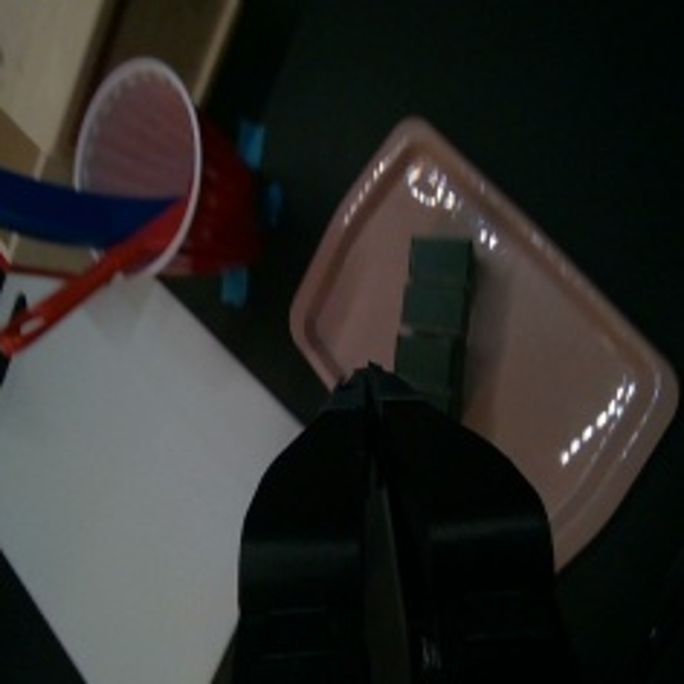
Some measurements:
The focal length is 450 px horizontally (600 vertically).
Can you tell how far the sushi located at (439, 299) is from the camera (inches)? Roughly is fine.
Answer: It's 10 inches away.
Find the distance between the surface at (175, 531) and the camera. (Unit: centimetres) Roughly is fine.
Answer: 36 centimetres, roughly.
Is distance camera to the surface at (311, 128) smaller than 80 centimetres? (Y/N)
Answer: Y.
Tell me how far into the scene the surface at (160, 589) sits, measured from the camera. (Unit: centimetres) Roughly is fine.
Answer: Around 36 centimetres.
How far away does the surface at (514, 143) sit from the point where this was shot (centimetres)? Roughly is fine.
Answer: The surface at (514, 143) sits about 26 centimetres away.
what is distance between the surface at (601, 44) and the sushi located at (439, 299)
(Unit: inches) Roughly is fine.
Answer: That's roughly 6 inches.
